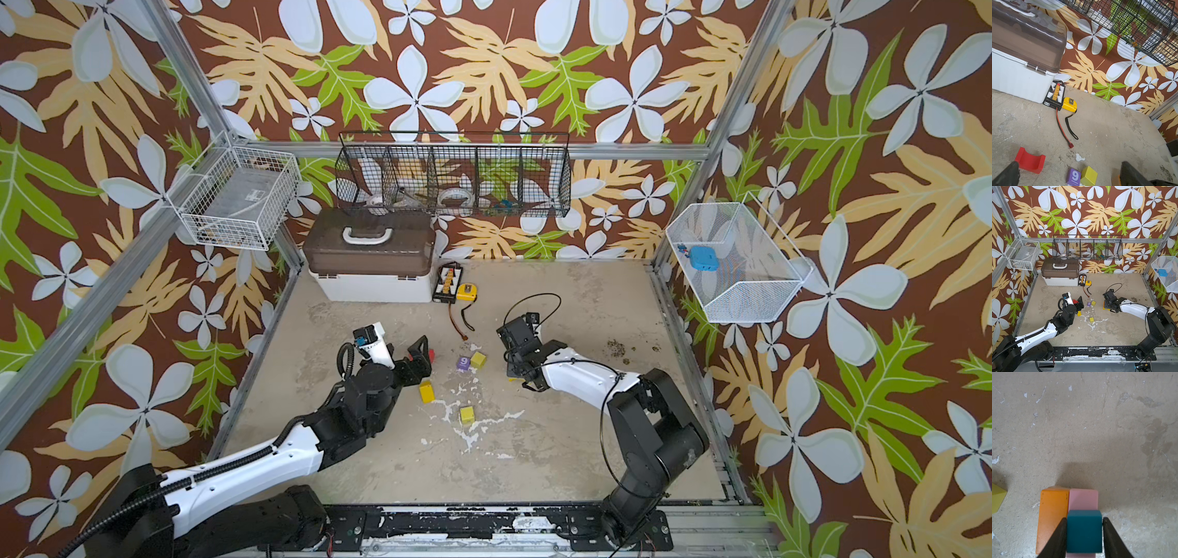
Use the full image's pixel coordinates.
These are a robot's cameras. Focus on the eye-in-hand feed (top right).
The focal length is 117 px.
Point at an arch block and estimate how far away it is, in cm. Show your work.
Pixel: (1030, 162)
Opposite edges: (1016, 156), (1043, 165)
Apparent size = sqrt((1043 - 1016)**2 + (165 - 156)**2) = 28 px
Physical size ~ 6.0 cm
Distance from the camera = focal length * physical size / apparent size = 117 * 6.0 / 28 = 25.1 cm
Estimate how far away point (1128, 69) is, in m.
0.573
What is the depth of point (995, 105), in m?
0.334
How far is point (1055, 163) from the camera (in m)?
0.297
